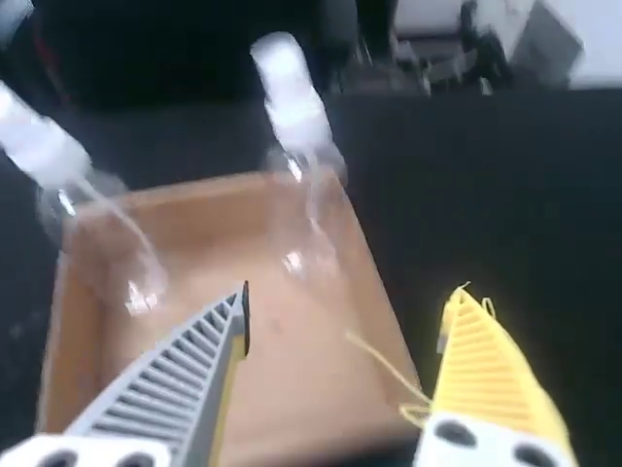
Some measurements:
What's the 3D distance the spot at column 334, row 353 to the spot at column 609, row 339 (millimeters)? No need to be exact.
=> 187 millimetres
does the spot at column 277, row 426 exceed 100 millimetres in distance from the camera
Answer yes or no.
=> Yes
Please report the distance between the lens and the spot at column 609, row 339. (in millimeters) No need to be exact.
=> 299 millimetres
At what distance from the camera does the spot at column 243, row 390 appear (millimeters)? No need to be exact.
=> 299 millimetres
